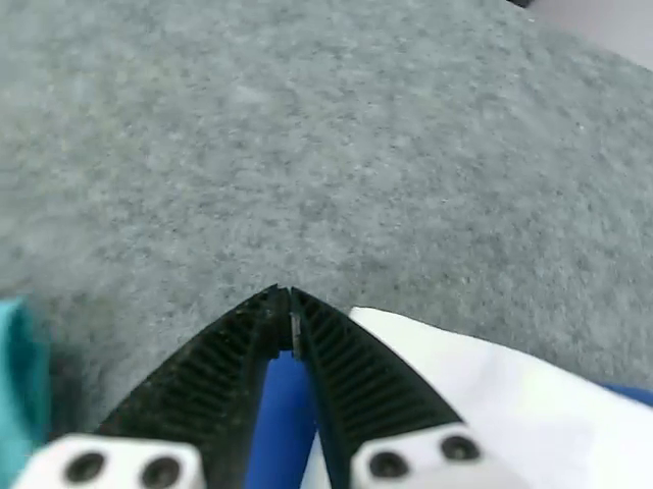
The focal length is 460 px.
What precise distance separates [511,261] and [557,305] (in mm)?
29

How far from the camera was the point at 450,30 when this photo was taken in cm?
23.4

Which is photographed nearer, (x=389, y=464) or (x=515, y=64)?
(x=389, y=464)

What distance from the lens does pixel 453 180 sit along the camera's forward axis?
21.3 cm

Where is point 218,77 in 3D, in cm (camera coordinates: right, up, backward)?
(-4.2, 6.7, -19.2)

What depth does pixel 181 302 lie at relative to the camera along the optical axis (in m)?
0.17

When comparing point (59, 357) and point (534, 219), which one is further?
point (534, 219)

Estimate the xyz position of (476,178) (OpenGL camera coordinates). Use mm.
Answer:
(73, 28, -216)

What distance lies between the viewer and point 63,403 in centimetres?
14.9

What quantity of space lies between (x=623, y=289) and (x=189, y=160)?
210 mm

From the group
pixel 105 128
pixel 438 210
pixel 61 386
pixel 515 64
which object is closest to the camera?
pixel 61 386

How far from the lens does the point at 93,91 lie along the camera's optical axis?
177 mm

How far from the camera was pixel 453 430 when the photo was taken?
81 mm

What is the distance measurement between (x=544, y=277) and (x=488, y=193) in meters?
0.05

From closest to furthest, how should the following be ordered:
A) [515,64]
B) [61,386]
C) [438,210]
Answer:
1. [61,386]
2. [438,210]
3. [515,64]

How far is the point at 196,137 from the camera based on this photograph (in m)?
0.18

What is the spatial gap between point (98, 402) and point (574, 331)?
0.20 meters

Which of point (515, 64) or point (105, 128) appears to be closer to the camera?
point (105, 128)

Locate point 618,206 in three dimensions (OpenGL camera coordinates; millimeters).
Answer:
(153, 17, -238)

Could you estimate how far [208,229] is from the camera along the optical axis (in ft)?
0.57

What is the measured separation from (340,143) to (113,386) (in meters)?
0.13

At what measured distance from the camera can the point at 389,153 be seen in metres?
0.21

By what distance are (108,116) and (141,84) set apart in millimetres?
19
